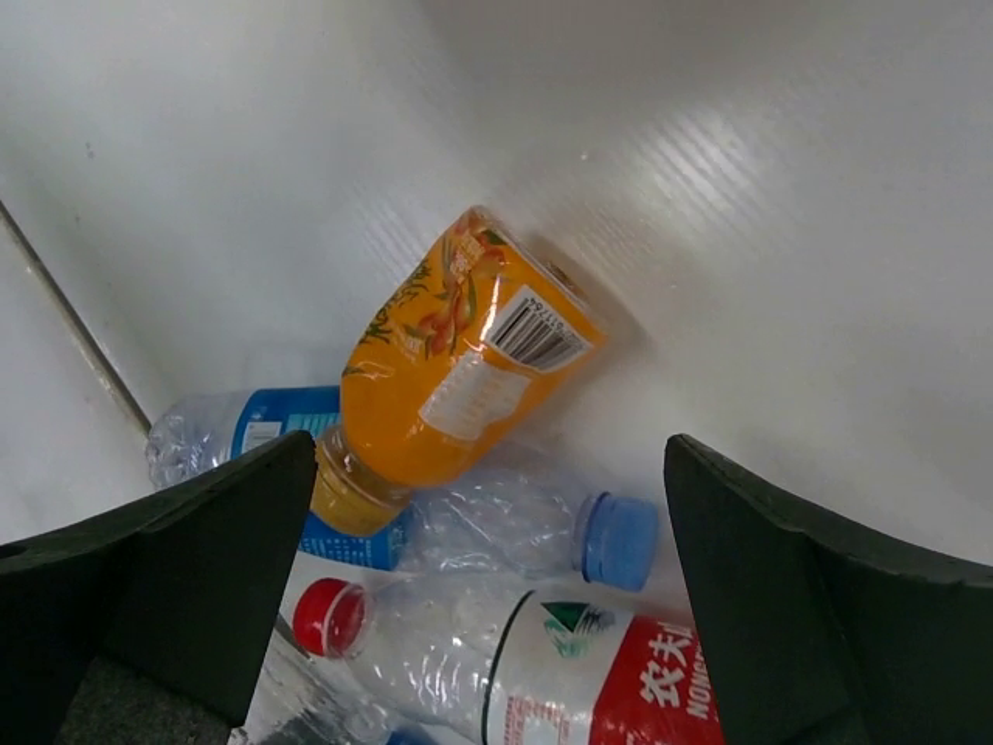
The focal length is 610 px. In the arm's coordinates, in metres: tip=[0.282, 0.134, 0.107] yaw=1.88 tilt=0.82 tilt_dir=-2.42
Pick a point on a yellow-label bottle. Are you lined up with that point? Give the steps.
Yellow-label bottle: at (487, 326)
Going straight down, the gripper lands at: (595, 385)
Error right in the image ≈ -0.014 m
Error up in the image ≈ 0.028 m
Image right, in the arm's axes = (cos(yaw), sin(yaw)) = (cos(1.88), sin(1.88)) = (-0.304, 0.953)
Image up, in the arm's axes = (-sin(yaw), cos(yaw)) = (-0.953, -0.304)
Move = error right × image right + error up × image up = -0.014 × (-0.304, 0.953) + 0.028 × (-0.953, -0.304) = (-0.022, -0.022) m
New position = tip + move = (0.282, 0.134) + (-0.022, -0.022) = (0.260, 0.112) m
Distance to move = √((-0.022)² + (-0.022)²) = 0.031 m
Lined up (within 0.02 m)? 0.031 ≥ 0.02, so no
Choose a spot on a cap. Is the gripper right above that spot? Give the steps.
Cap: at (329, 613)
Going straight down, the gripper lands at: (595, 385)
Error right in the image ≈ -0.104 m
Error up in the image ≈ -0.099 m
Image right, in the arm's axes = (cos(yaw), sin(yaw)) = (cos(1.88), sin(1.88)) = (-0.304, 0.953)
Image up, in the arm's axes = (-sin(yaw), cos(yaw)) = (-0.953, -0.304)
Move = error right × image right + error up × image up = -0.104 × (-0.304, 0.953) + (-0.099) × (-0.953, -0.304) = (0.126, -0.069) m
New position = tip + move = (0.282, 0.134) + (0.126, -0.069) = (0.408, 0.065) m
Distance to move = √(0.126² + (-0.069)²) = 0.144 m
Lined up (within 0.02 m)? 0.144 ≥ 0.02, so no
